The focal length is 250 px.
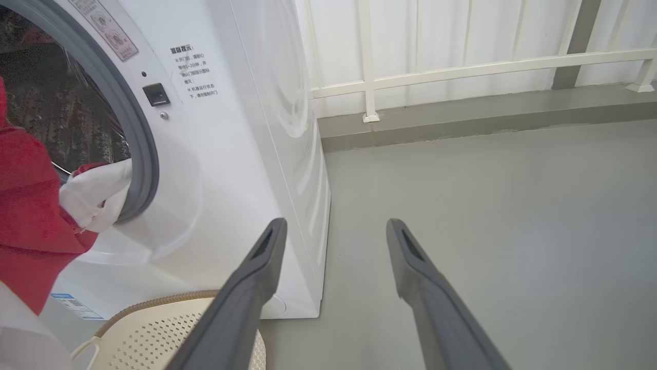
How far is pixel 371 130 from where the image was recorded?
1.09 m

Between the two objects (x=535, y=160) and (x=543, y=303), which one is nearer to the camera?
(x=543, y=303)

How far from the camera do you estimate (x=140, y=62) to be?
251mm

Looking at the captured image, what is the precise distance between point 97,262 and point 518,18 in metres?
1.49

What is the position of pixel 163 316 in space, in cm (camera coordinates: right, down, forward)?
(-31.3, 21.3, 48.1)

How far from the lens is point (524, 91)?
1148 mm

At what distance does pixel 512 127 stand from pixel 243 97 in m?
1.13

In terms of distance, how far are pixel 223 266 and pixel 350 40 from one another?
3.432ft

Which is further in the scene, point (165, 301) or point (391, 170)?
point (391, 170)

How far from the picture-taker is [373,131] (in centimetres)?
107.8

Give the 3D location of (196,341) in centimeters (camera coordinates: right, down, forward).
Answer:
(-3.1, 3.2, 6.0)

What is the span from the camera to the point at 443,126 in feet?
3.37

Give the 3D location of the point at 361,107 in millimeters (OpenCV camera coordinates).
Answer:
(167, -482, 1227)

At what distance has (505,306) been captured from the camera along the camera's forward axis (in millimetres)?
489

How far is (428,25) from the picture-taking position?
3.229ft

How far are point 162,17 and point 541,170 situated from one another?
1009 mm

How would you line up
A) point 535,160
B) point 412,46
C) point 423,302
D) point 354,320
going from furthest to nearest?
1. point 412,46
2. point 535,160
3. point 354,320
4. point 423,302

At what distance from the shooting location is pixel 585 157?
79.8 centimetres

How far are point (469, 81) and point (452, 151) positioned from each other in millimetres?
461

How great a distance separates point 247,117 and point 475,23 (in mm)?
1149

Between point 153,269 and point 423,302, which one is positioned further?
point 153,269

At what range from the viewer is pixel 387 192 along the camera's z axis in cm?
84.2

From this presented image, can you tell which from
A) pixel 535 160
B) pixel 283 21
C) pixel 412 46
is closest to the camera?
pixel 283 21
